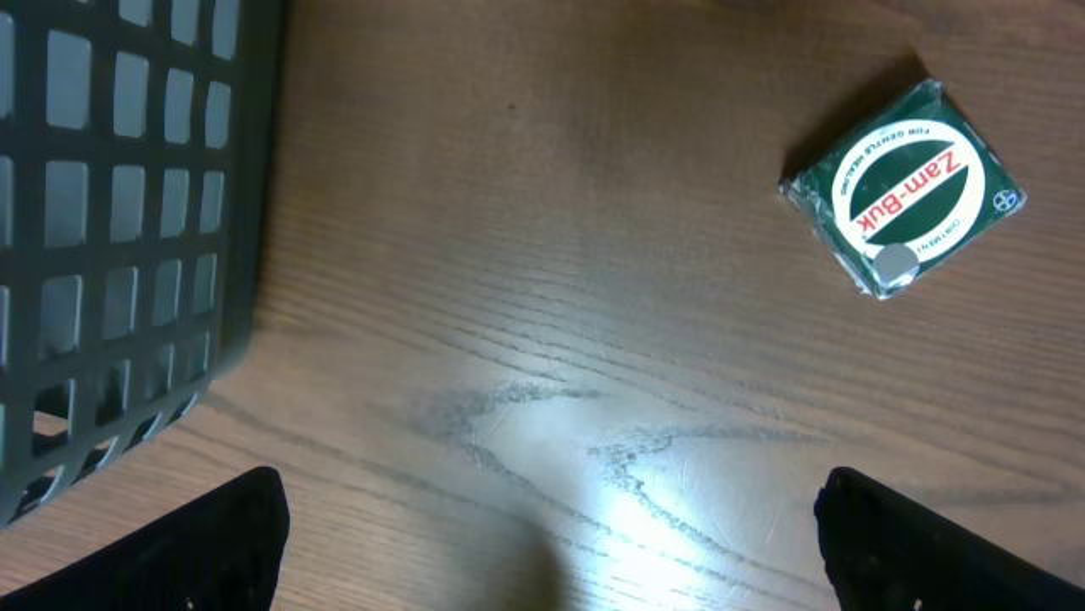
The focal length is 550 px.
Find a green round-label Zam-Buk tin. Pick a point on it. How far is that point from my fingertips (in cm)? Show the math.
Where the fingertips would meet: pixel (540, 501), depth ≈ 9.5 cm
Green round-label Zam-Buk tin: pixel (909, 189), depth ≈ 21.5 cm
Ahead = object depth − fingertip depth = 21.5 − 9.5 = 12.0 cm
Right of the fingertips ≈ 14.4 cm
Down from the fingertips ≈ -8.0 cm
Total distance = √(ahead² + right² + down²) = √(12.0² + 14.4² + (-8.0)²) = 20.4 cm
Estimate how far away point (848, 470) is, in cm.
8.9
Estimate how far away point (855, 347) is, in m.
0.254
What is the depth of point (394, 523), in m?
0.310
